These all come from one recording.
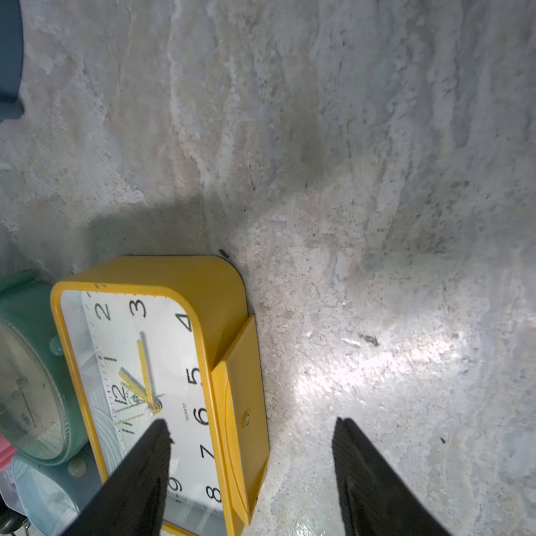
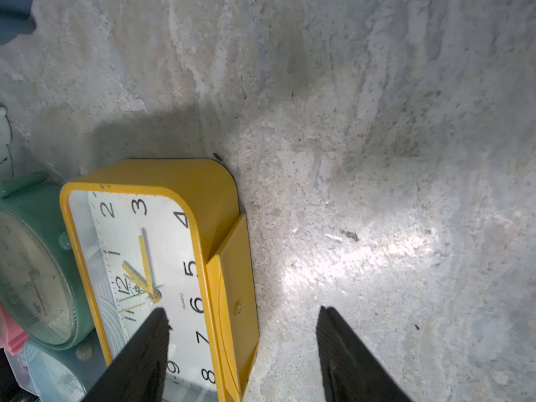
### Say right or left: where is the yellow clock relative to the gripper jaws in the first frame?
left

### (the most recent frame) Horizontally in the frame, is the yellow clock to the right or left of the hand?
left

